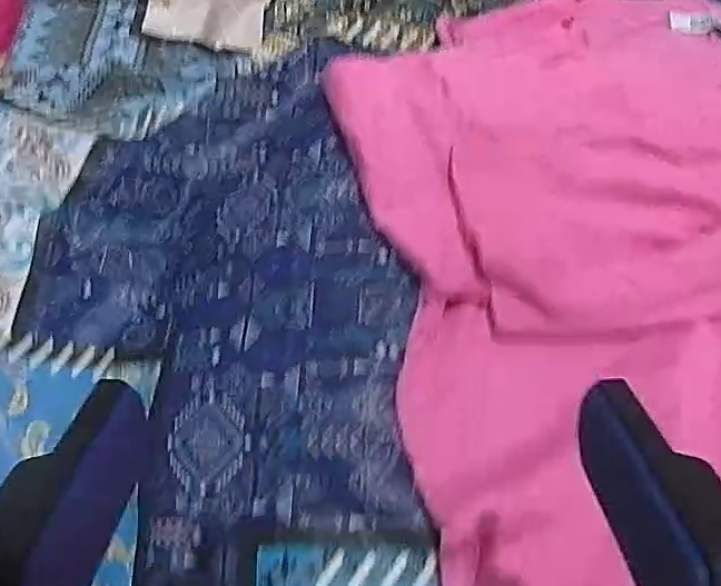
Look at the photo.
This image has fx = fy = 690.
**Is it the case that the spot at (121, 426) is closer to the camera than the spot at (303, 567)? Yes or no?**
Yes

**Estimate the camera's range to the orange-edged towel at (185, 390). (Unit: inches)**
There isn't an orange-edged towel in this view.

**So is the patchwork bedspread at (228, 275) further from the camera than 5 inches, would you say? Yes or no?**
Yes

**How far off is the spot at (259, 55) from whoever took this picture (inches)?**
About 15.3 inches

